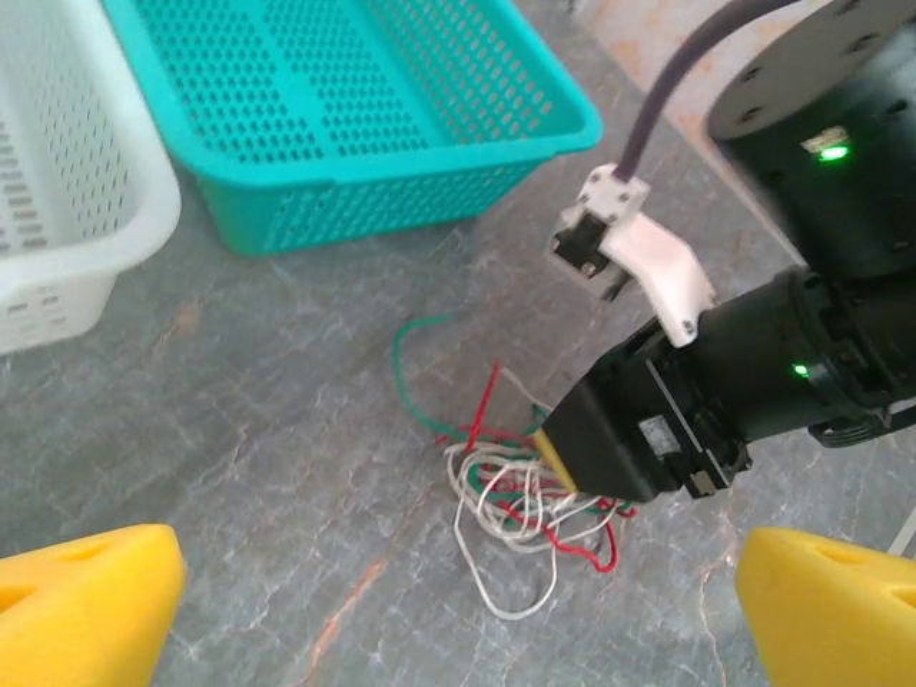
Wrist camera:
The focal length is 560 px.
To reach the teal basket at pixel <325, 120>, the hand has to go left.
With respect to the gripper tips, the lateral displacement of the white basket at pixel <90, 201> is 179 millimetres to the left.
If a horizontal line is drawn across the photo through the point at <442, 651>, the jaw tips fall above it.
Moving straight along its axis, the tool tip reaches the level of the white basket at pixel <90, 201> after 201 millimetres.
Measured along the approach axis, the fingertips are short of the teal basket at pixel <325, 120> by 382 millimetres.
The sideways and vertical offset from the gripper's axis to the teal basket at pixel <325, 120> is 101 millimetres to the left and 40 millimetres up.
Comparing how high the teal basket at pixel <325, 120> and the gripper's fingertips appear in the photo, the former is higher.
